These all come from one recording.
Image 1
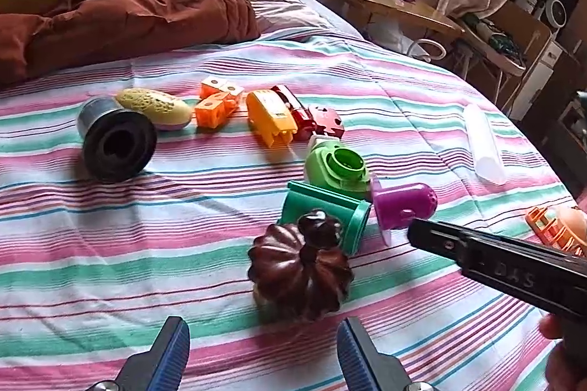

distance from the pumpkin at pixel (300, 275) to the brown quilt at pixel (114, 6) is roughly 36.7 cm
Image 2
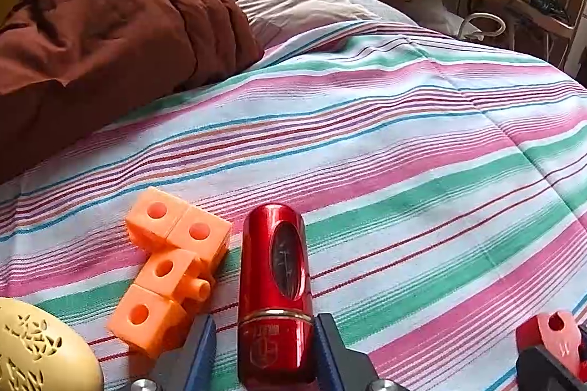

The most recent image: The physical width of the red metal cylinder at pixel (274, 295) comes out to 2.5 cm.
